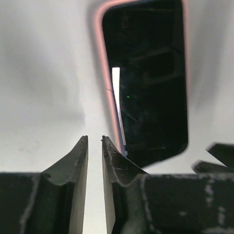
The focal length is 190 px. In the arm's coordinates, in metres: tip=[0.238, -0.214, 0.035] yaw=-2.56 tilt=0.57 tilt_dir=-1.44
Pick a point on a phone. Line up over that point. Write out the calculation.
Phone: pixel (149, 83)
Spot straight below the gripper: (85, 127)
Error right in the picture ≈ 0.057 m
Error up in the picture ≈ 0.036 m
Picture right, in the arm's axes = (cos(yaw), sin(yaw)) = (cos(-2.56), sin(-2.56)) = (-0.836, -0.549)
Picture up, in the arm's axes = (-sin(yaw), cos(yaw)) = (0.549, -0.836)
Move = error right × picture right + error up × picture up = 0.057 × (-0.836, -0.549) + 0.036 × (0.549, -0.836) = (-0.028, -0.061) m
New position = tip + move = (0.238, -0.214) + (-0.028, -0.061) = (0.210, -0.275) m
Distance to move = √((-0.028)² + (-0.061)²) = 0.067 m
Lined up to begin with (within 0.02 m)? 0.067 ≥ 0.02, so no
